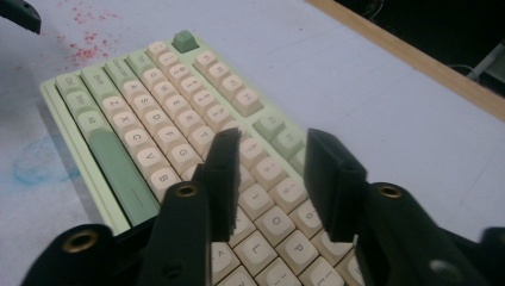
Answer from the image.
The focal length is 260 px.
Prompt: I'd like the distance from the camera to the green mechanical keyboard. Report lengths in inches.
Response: 7.1

